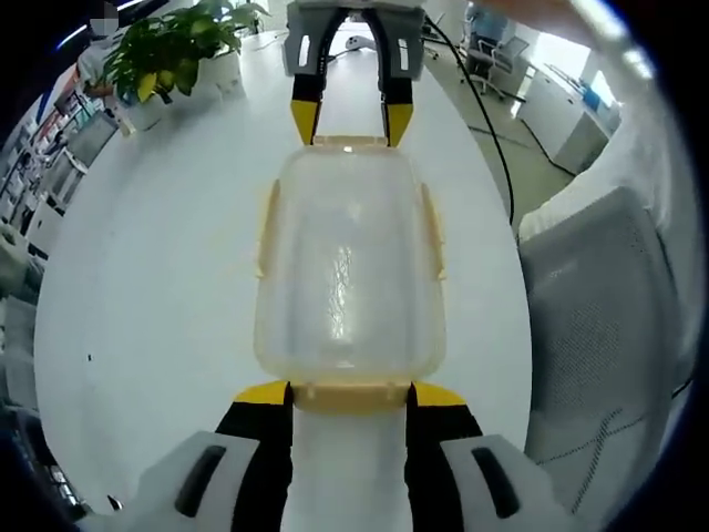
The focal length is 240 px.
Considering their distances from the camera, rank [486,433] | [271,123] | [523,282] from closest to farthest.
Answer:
[486,433], [523,282], [271,123]

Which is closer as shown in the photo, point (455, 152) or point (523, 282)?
point (523, 282)

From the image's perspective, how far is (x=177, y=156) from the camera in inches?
11.62

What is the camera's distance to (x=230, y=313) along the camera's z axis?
0.648 feet

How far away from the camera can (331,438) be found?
15.8 centimetres

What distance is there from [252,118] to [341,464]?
0.496m

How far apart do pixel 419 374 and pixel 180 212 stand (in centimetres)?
33.4

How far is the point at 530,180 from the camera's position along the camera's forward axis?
4.255 feet

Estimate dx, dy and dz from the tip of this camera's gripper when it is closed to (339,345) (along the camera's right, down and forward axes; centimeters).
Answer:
(-0.6, 0.0, 3.6)

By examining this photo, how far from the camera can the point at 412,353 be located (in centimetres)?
16.5

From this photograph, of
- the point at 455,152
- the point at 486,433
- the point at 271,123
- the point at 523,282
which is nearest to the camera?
the point at 486,433

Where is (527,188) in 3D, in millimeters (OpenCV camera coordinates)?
(1287, -617, 1260)

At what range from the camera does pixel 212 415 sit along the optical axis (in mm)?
161

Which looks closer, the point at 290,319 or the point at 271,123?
the point at 290,319

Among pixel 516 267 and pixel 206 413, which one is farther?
pixel 516 267

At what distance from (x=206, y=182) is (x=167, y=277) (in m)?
0.141

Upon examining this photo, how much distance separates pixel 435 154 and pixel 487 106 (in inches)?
99.14

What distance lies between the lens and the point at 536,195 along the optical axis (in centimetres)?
124.3

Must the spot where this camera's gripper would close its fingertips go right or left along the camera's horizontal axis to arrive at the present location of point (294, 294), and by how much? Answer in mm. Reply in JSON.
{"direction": "left", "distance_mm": 41}

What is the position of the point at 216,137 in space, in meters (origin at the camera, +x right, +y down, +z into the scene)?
(-0.231, -0.233, 0.303)

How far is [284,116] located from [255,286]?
29.1 cm

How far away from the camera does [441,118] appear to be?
1.024ft

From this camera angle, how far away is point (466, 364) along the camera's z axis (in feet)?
0.587

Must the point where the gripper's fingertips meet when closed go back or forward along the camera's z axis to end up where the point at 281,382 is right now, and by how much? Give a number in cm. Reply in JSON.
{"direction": "back", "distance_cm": 2.8}

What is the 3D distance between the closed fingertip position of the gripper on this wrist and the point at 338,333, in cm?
4.1

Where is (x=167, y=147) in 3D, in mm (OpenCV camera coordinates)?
(-372, -256, 313)

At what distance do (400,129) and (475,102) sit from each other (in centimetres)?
260.0
